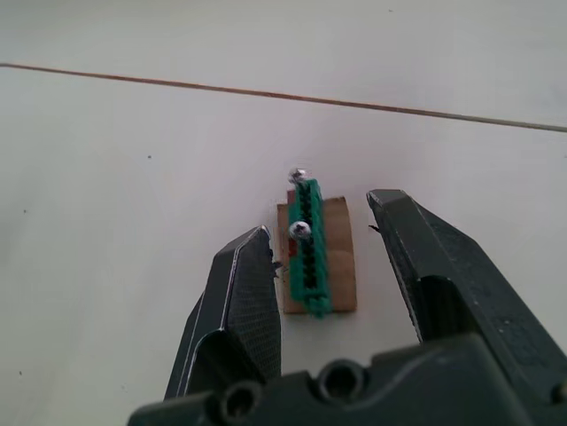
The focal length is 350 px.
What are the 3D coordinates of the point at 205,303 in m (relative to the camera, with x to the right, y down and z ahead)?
(-0.016, 0.019, 0.071)

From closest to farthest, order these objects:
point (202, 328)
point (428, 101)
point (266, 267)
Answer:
1. point (202, 328)
2. point (266, 267)
3. point (428, 101)

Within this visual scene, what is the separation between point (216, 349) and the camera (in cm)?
6.5

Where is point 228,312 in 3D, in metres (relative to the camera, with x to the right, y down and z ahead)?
(-0.011, 0.019, 0.067)

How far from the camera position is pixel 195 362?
6.3 centimetres

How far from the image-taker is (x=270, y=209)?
0.402 feet

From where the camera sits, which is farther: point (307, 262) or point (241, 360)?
point (307, 262)

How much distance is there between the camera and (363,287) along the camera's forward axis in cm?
10.6

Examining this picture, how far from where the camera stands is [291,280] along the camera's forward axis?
10.3cm

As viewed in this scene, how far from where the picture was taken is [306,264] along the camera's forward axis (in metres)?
0.102

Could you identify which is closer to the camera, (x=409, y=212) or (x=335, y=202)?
(x=409, y=212)

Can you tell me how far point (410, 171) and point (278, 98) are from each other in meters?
0.061

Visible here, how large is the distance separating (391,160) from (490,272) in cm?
6.7

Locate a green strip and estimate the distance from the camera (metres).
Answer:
(307, 253), 0.103 metres

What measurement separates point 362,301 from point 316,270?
18 millimetres

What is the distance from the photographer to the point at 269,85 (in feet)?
0.476

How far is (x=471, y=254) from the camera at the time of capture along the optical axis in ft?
0.213

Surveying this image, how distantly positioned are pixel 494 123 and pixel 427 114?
0.024 m
